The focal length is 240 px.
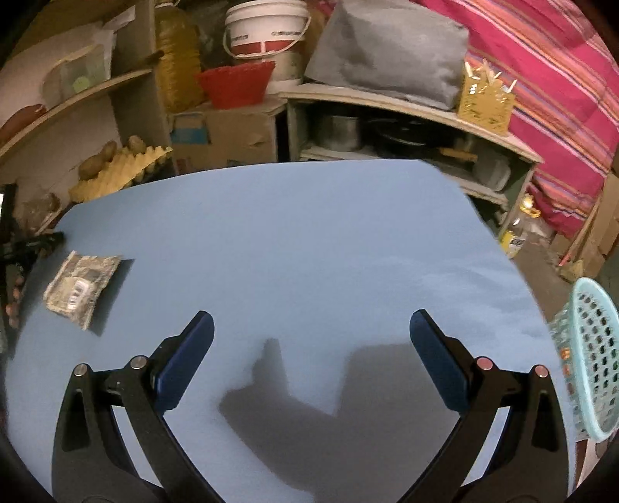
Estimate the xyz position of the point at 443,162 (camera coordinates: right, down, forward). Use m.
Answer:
(0.452, -0.282, 0.679)

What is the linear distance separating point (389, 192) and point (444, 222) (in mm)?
81

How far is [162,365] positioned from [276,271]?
5.71 inches

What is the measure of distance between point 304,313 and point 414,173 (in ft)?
0.91

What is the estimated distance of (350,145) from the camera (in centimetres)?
69.9

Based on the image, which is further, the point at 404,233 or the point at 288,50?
the point at 288,50

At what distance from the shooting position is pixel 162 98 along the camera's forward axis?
0.49 m

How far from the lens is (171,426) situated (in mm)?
107

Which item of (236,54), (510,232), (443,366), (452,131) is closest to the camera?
(443,366)

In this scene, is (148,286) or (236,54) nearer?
(148,286)

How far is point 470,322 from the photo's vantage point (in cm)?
16.2

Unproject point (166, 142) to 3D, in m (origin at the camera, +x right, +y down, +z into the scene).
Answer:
(-0.426, -0.311, 0.572)

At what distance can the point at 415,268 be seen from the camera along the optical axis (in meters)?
0.21

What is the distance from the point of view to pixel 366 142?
2.323 feet

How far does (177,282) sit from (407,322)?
0.656 ft

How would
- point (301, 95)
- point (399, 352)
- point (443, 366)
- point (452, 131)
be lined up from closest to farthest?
point (443, 366), point (399, 352), point (301, 95), point (452, 131)

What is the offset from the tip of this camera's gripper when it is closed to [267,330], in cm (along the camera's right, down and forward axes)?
(-3.1, 2.5, 3.7)

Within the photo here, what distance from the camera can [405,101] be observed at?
530 millimetres

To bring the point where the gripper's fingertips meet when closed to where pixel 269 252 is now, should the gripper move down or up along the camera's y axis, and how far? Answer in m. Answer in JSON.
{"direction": "up", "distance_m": 0.031}

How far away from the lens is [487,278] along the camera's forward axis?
0.19 meters

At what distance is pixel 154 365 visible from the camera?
6.2cm

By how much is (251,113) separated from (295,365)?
1.760 feet

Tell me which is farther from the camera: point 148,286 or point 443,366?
point 148,286

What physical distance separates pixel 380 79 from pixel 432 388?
0.72m

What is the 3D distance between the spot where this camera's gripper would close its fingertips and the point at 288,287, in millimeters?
67

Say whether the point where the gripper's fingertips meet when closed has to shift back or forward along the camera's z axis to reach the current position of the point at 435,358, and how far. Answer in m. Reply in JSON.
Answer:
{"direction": "back", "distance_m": 0.050}

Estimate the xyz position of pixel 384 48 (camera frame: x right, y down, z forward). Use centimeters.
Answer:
(20.5, -53.7, 45.7)
